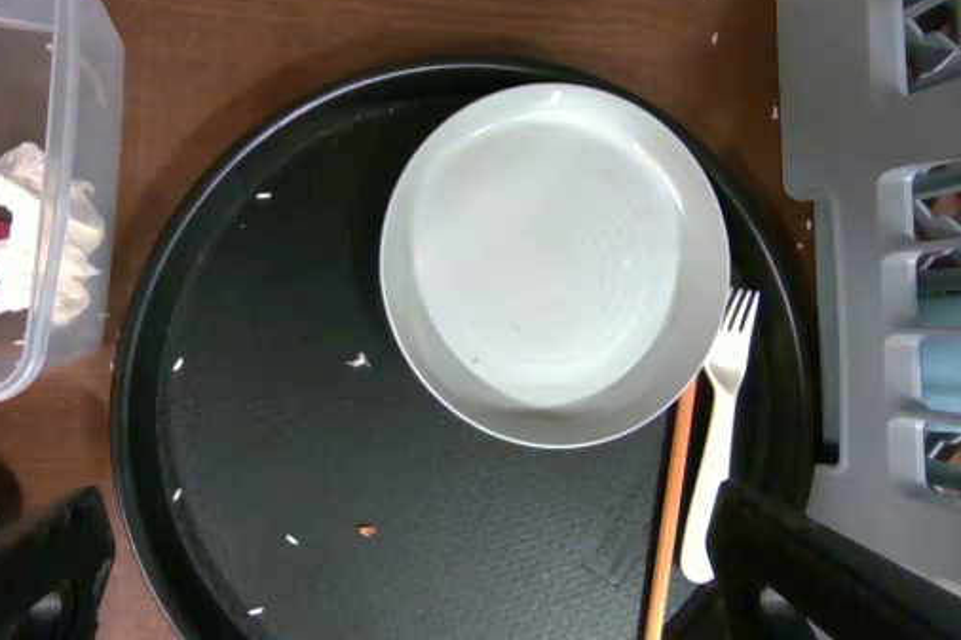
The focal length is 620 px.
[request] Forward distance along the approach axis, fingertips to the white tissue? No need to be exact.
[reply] 20 cm.
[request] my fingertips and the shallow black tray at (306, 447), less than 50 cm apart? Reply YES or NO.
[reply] YES.
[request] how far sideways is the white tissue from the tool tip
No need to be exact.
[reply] 18 cm left.
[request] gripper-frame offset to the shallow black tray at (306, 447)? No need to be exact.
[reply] 5 cm left / 13 cm down / 18 cm forward.
